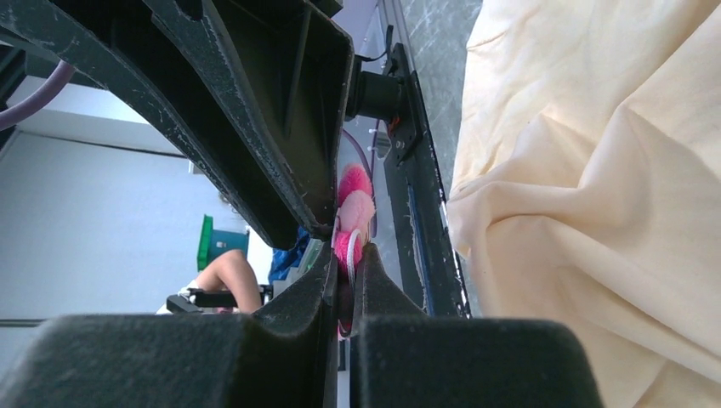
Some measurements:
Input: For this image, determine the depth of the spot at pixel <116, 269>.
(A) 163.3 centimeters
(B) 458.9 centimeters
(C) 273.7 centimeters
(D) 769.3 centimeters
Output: C
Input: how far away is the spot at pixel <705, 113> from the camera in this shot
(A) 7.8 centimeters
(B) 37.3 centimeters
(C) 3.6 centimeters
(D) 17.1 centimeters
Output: D
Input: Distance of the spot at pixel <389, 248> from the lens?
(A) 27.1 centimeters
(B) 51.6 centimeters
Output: B
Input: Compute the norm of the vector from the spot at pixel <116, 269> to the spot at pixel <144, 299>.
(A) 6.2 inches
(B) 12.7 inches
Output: B
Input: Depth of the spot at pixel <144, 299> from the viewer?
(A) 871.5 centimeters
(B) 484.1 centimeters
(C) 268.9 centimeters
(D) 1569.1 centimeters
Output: C
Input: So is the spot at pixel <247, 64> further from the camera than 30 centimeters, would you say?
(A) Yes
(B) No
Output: B
